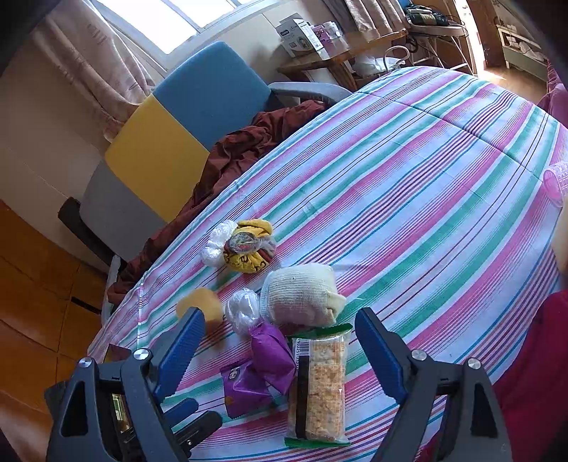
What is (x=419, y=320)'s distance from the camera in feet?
0.473

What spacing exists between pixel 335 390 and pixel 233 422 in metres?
0.134

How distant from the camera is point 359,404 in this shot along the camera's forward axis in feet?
0.442

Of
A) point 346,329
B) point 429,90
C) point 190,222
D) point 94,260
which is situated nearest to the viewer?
point 346,329

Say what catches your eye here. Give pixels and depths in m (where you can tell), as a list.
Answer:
- beige sock (302, 295): 0.176 m
- maroon cloth (234, 149): 0.553 m
- pink cup (556, 185)
- cracker packet (320, 384): 0.144 m

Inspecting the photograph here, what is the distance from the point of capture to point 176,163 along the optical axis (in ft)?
2.661

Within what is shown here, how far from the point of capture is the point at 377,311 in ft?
0.559

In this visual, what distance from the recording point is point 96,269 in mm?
1217

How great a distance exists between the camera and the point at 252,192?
37.5 cm

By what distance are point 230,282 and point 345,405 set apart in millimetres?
213

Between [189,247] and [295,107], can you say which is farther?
[295,107]

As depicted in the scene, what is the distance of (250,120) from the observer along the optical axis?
79.1cm

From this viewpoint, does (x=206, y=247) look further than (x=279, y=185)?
No

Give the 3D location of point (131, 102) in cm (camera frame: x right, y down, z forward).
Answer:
(-68.8, -67.5, 66.9)

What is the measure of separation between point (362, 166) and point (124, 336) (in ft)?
2.054

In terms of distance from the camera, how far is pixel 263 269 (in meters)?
0.274

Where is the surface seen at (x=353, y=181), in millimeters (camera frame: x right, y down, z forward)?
(94, -85, 258)

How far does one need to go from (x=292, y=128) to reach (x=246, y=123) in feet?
1.276
